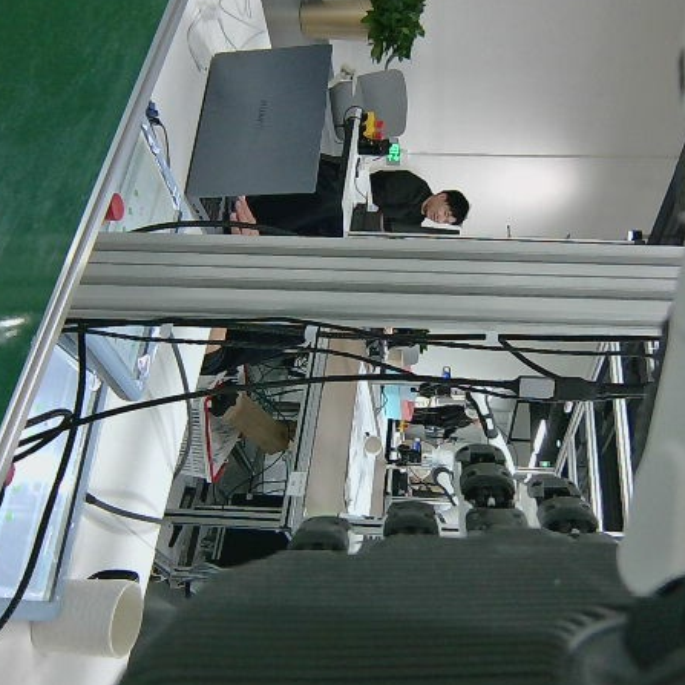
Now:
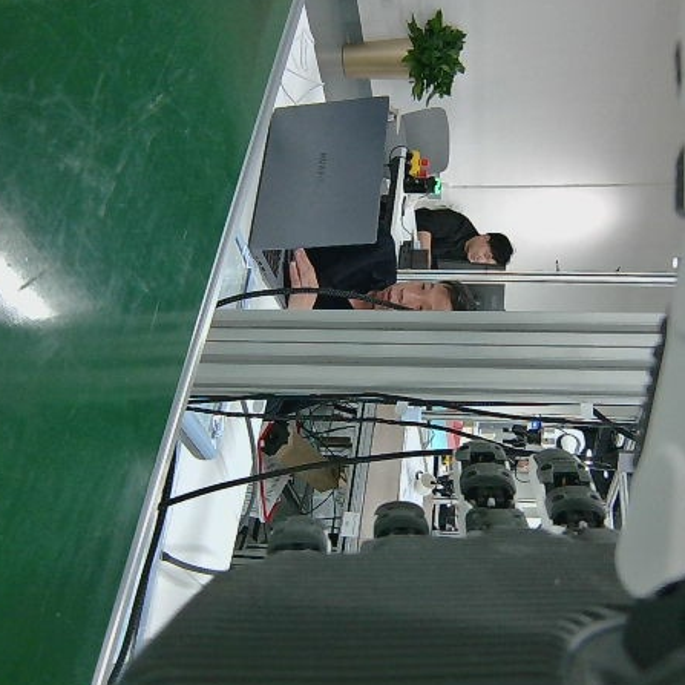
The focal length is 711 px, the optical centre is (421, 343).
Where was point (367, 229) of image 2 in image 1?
[307, 178]
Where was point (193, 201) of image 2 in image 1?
[76, 100]
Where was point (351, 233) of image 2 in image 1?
[291, 182]
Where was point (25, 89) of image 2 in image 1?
out of view
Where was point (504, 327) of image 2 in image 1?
[413, 255]
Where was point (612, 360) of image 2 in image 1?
[515, 289]
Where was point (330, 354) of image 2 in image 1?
[237, 279]
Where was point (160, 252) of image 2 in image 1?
[34, 144]
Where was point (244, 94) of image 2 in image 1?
[141, 2]
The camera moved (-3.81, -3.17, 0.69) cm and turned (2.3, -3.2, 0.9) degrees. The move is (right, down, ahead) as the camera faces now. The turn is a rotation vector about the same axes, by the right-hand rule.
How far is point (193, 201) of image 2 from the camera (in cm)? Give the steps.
Match in image 1: (76, 100)
Lens distortion: small
With the camera's turn undone = (76, 100) rotated by (-2.3, 3.2, -0.9) degrees = (124, 142)
Parallax in x = 124 - 193 = -69 px
Pixels from centre = 124 - 421 = -297 px
Depth = (focal length * move right - pixels from centre * move ahead) / parallax = (711 * (-3.81) - (-297) * 0.69) / (-69) = (-2708.91 - (-204.93)) / (-69) = -2503.98 / (-69) = 36.3 cm
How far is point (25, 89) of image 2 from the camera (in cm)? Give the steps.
Match in image 1: out of view, so can't triangulate
Estimated depth ~ 22.9 cm
